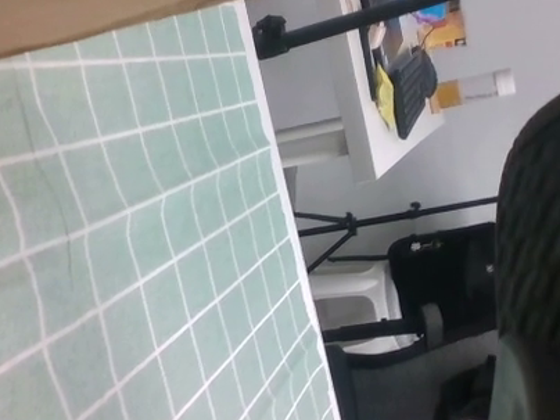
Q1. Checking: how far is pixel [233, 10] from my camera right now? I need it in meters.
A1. 0.620 m

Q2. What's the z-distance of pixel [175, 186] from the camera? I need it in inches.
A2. 18.9 in

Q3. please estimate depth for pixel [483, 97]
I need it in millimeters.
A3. 1785 mm

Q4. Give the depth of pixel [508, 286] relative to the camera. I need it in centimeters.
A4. 12.4 cm

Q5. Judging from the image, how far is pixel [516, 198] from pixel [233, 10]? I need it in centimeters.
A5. 52.1 cm

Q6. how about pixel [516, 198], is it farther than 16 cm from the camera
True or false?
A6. False

